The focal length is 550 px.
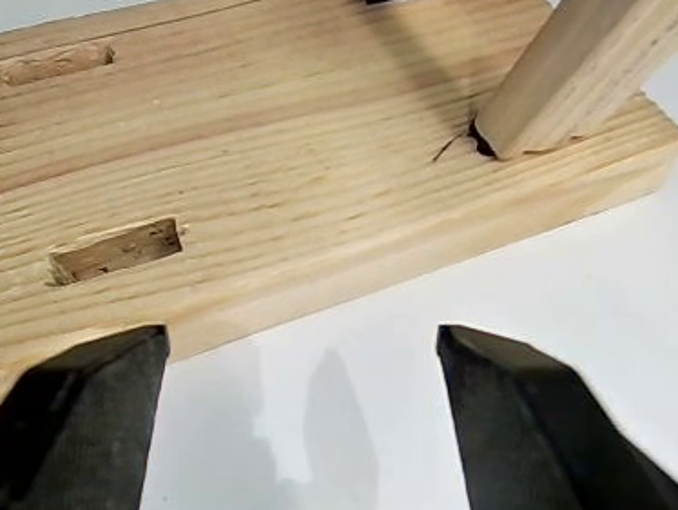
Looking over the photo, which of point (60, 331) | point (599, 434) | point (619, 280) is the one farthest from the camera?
point (619, 280)

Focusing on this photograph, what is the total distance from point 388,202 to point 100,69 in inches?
4.40

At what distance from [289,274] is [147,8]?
0.428 feet

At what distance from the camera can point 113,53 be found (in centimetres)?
20.1

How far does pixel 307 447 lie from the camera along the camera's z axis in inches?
5.76

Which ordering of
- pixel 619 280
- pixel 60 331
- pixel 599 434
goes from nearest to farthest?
pixel 599 434, pixel 60 331, pixel 619 280

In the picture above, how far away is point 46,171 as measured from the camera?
0.168 metres

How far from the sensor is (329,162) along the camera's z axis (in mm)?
175

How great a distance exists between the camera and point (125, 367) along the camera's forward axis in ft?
0.273

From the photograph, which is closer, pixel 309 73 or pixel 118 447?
pixel 118 447

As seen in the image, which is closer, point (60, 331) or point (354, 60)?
point (60, 331)

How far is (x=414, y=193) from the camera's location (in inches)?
6.67

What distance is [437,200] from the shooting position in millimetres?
168

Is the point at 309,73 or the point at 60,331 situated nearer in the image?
the point at 60,331

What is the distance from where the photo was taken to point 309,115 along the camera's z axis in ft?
0.612

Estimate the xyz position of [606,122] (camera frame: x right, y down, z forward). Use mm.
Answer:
(88, -43, 189)

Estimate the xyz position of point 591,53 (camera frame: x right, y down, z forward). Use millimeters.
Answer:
(64, -50, 147)

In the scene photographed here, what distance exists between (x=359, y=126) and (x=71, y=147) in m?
0.091

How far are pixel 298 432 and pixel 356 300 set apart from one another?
0.152 feet

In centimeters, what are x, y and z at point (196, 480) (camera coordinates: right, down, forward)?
(-3.8, 5.9, 14.0)

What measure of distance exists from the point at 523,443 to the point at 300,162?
12.4 cm

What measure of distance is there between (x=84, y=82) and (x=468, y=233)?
138 mm

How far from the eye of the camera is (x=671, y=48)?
0.153 metres
